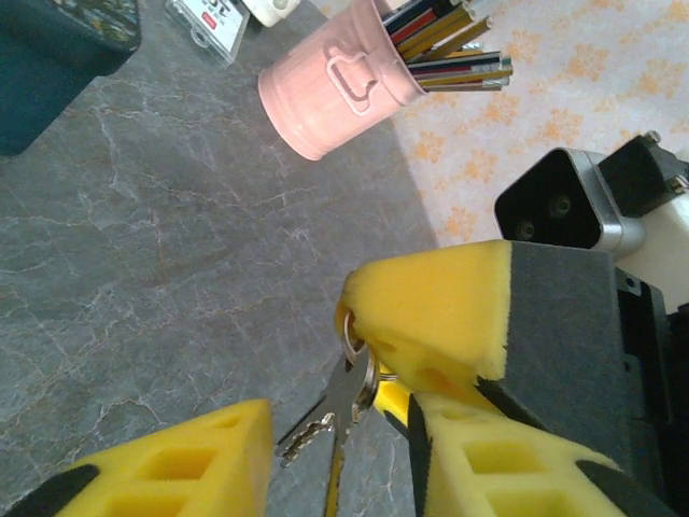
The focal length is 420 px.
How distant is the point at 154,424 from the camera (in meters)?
0.17

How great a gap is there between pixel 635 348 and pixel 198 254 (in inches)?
7.67

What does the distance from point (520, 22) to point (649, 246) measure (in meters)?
0.64

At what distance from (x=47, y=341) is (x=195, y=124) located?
164 mm

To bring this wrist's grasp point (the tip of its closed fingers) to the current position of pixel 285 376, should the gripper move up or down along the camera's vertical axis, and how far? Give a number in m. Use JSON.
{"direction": "down", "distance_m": 0.034}

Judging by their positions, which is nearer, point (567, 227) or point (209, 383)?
point (567, 227)

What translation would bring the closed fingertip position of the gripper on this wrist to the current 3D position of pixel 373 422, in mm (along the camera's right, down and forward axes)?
(23, 83, 211)

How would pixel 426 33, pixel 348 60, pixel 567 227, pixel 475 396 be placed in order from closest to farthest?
pixel 475 396
pixel 567 227
pixel 426 33
pixel 348 60

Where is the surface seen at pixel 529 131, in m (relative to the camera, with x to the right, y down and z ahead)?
(0.284, -0.191, 0.629)

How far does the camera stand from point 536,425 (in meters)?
0.08

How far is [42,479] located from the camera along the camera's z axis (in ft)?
0.44

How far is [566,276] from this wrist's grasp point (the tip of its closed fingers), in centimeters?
5.9

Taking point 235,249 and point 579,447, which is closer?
point 579,447

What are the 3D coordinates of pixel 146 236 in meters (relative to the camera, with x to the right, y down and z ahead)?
(-0.093, -0.011, 0.203)

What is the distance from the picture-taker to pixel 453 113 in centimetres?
69.0

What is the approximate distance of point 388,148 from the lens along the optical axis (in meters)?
0.61

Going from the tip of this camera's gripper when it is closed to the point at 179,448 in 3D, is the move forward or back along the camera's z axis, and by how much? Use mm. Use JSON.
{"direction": "back", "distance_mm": 22}

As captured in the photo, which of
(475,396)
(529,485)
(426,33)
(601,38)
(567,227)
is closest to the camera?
(529,485)

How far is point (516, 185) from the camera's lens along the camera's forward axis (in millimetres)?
171

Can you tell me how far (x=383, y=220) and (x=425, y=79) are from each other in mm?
192

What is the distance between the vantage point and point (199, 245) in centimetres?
23.1

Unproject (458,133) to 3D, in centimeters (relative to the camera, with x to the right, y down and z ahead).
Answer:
(19.3, -20.5, 68.5)

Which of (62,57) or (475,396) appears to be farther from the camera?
(62,57)

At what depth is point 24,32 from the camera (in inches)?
4.60

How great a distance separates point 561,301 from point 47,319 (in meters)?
0.17

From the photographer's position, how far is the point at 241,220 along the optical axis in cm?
26.9
